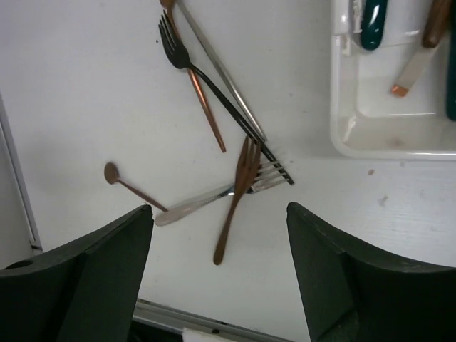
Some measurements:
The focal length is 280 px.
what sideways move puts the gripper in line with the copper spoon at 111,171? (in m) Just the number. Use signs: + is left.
0.152

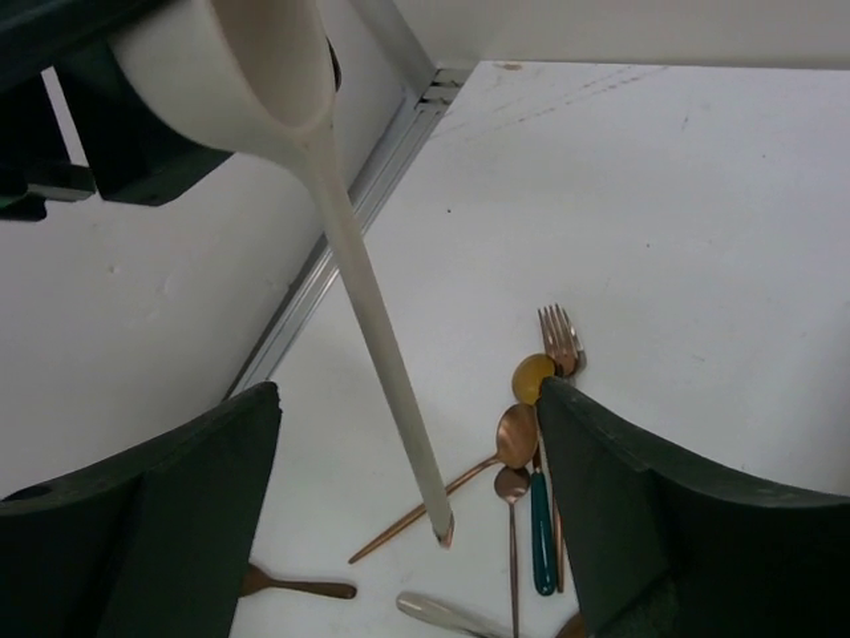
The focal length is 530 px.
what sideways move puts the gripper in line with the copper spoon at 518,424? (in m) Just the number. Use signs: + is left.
-0.077

